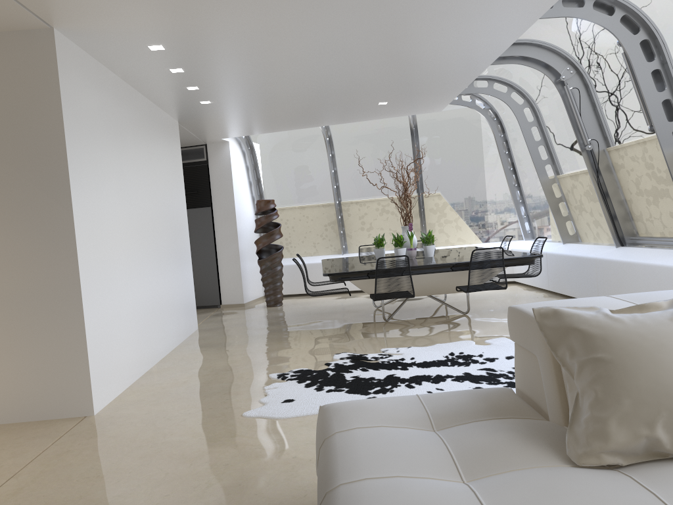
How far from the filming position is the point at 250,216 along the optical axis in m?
10.9

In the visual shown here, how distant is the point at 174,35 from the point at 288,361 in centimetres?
308

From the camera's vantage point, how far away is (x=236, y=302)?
33.8ft

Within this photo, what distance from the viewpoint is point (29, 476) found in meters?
3.32

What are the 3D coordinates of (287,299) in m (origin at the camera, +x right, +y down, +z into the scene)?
(-0.91, 0.87, 10.79)

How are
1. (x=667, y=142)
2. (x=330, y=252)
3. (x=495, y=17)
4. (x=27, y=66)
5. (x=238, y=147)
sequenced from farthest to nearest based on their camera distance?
1. (x=330, y=252)
2. (x=238, y=147)
3. (x=667, y=142)
4. (x=495, y=17)
5. (x=27, y=66)

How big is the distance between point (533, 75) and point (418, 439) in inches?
272

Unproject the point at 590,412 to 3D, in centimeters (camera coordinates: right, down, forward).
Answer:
(80, 50, 183)

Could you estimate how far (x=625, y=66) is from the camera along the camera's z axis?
6086 millimetres

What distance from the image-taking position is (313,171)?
10950mm

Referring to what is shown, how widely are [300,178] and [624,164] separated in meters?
5.93

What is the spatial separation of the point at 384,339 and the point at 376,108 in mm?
3623

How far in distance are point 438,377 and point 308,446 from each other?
1561 mm

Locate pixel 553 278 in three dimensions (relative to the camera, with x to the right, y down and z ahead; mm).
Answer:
(3148, 376, 8448)

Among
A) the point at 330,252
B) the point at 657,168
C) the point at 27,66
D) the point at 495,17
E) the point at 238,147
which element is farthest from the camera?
the point at 330,252

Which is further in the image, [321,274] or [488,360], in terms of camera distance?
[321,274]

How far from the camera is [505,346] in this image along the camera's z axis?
18.0 ft

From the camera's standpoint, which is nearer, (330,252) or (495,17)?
(495,17)

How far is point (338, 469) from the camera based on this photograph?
75.4 inches

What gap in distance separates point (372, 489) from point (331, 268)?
5.47 m

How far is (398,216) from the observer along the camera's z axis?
1088 cm

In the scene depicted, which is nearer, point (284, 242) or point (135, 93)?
point (135, 93)

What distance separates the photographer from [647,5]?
5.24 m
